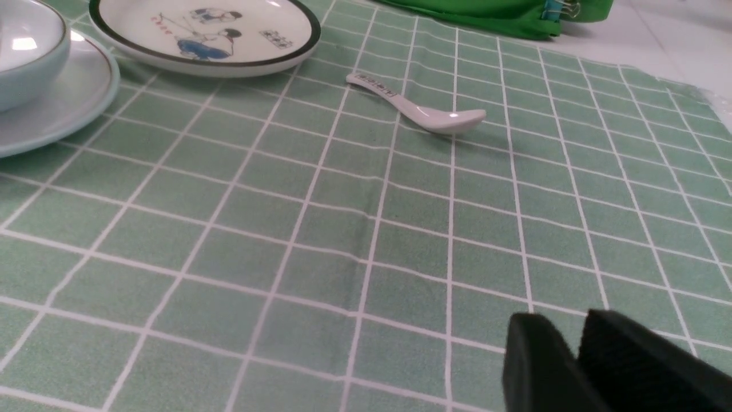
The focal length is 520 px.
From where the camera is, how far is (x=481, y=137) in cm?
44.1

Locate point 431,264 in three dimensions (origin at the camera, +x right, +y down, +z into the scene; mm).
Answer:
(34, 30, 318)

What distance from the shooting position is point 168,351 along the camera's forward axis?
0.242 meters

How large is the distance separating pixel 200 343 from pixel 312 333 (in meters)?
0.054

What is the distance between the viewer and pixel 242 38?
0.471 meters

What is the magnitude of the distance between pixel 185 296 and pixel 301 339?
6.4 cm

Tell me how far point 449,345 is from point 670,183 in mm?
287

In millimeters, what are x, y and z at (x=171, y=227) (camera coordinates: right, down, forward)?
(-117, 7, 298)

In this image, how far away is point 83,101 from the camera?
1.108 feet

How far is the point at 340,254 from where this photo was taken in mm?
309

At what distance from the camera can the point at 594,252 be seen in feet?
1.176

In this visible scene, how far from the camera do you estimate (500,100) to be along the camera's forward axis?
49.7 centimetres

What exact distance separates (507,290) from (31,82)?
30.7 cm

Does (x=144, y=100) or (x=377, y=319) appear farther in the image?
(x=144, y=100)

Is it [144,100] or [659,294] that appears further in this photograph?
[144,100]

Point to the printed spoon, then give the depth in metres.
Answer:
(423, 111), 0.433 metres

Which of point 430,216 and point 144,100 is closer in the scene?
point 430,216

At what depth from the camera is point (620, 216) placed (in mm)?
396
